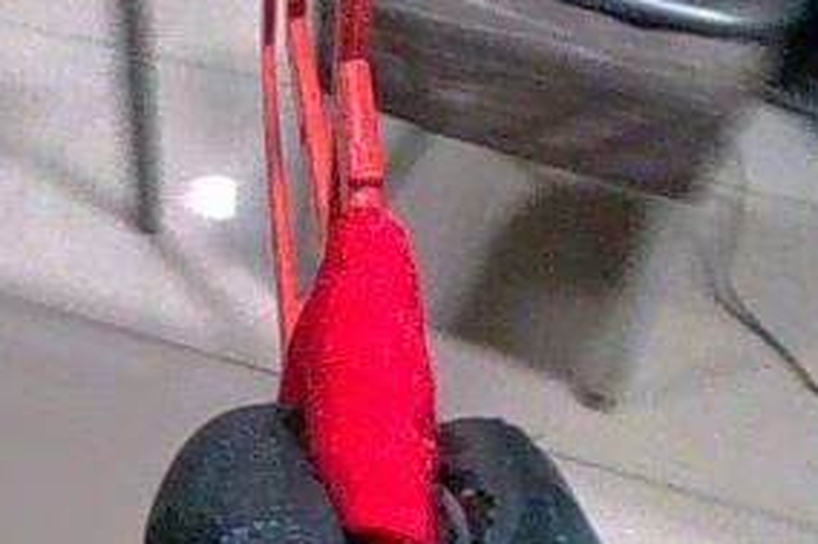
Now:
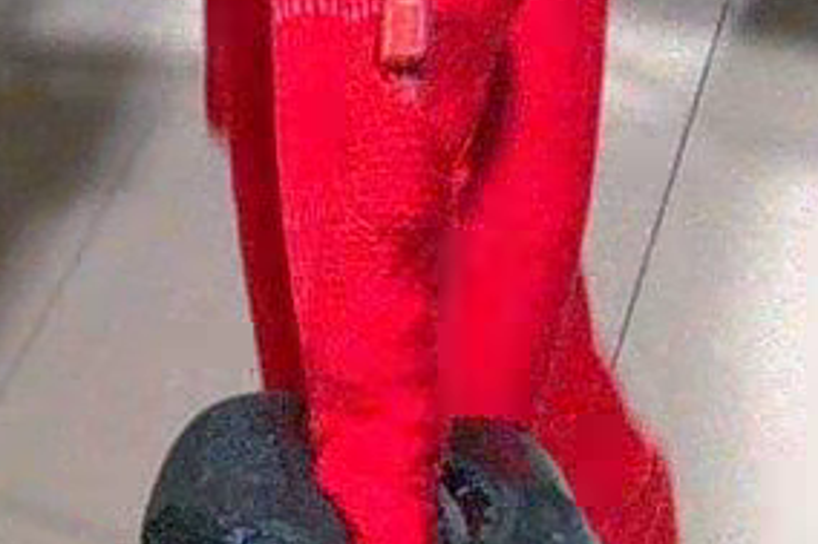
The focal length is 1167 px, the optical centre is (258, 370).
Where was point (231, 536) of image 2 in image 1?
on the gripper
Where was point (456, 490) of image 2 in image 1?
on the gripper
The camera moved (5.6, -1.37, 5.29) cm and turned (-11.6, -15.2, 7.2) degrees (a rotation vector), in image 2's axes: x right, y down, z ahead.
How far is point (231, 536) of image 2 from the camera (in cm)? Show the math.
Match in image 1: it moves with the camera, so can't triangulate
Estimated depth ~ 6.9 cm
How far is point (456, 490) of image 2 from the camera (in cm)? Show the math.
Match in image 1: it moves with the camera, so can't triangulate
Estimated depth ~ 7.5 cm
